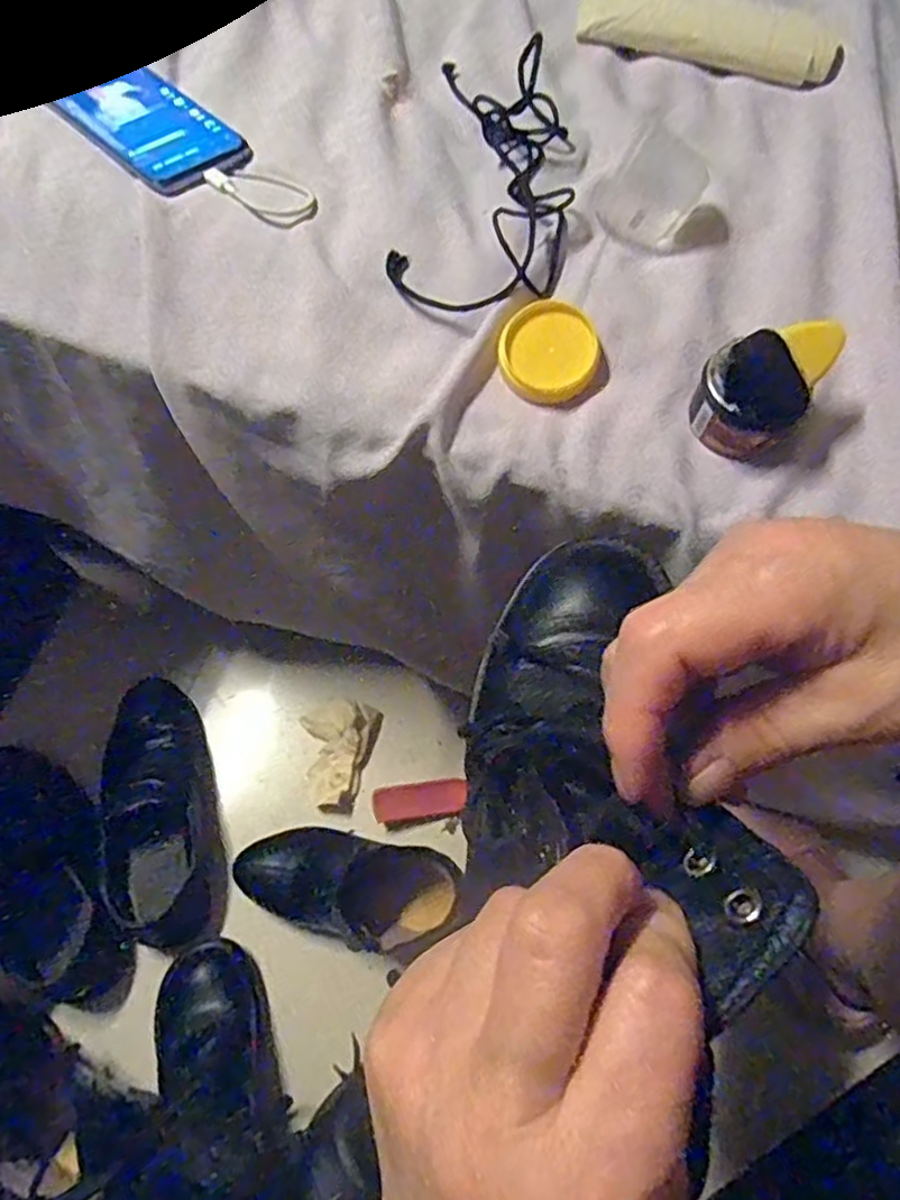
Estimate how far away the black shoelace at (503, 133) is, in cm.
44.7
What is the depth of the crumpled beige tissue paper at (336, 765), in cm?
78.7
